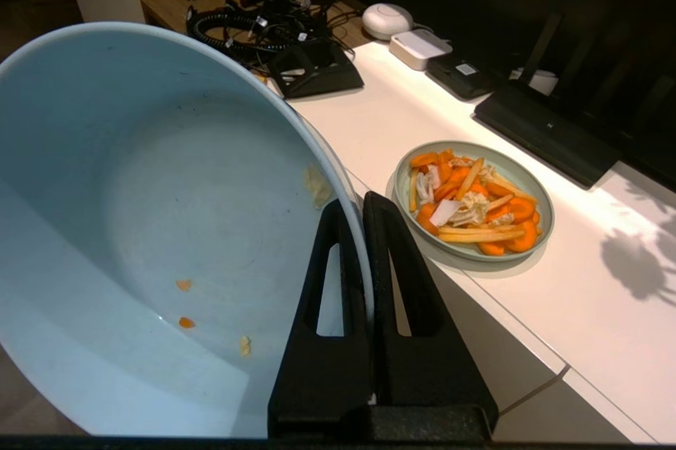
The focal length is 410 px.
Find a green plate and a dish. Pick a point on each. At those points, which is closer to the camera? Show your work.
Green plate: pixel (512, 170), depth ≈ 54.7 cm
Dish: pixel (498, 229), depth ≈ 47.1 cm
Compare the depths: 47.1 < 54.7
Answer: dish
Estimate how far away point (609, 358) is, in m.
0.411
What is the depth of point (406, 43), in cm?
74.6
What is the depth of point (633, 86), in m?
0.574
